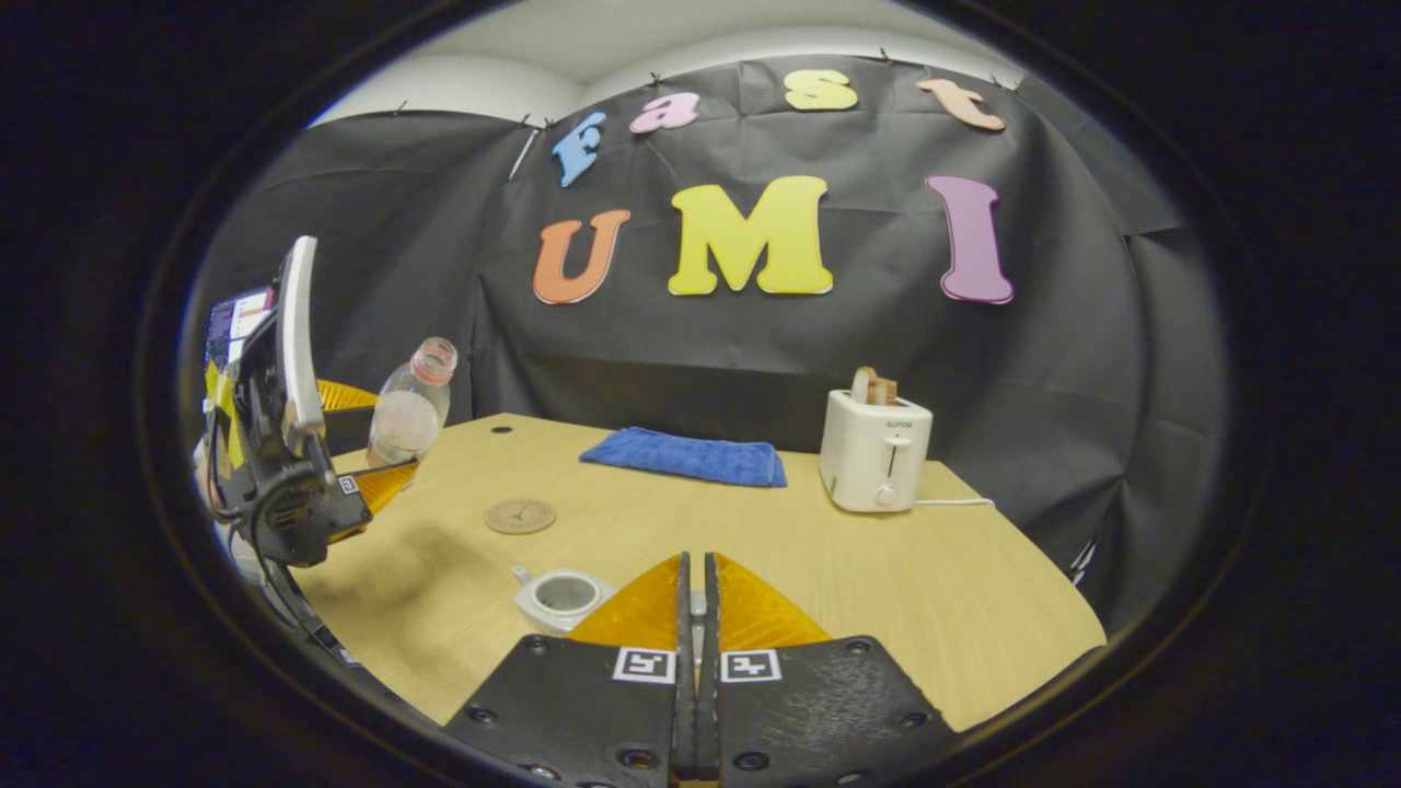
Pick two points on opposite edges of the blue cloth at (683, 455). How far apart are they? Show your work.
Real size ≈ 35.2 cm
Edges: (597, 445), (783, 468)
Size in pixels = √((783 − 597)² + (468 − 445)²) = 187 px
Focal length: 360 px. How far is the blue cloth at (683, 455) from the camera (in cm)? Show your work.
Distance from the camera = focal length × real size / size in pixels = 360 × 35.2 / 187 = 67.8 cm
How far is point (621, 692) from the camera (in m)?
0.055
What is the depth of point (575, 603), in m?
0.211
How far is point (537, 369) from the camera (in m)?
1.015
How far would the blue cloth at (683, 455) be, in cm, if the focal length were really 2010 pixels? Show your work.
Distance from the camera = focal length × real size / size in pixels = 2010 × 35.2 / 187 = 378.4 cm
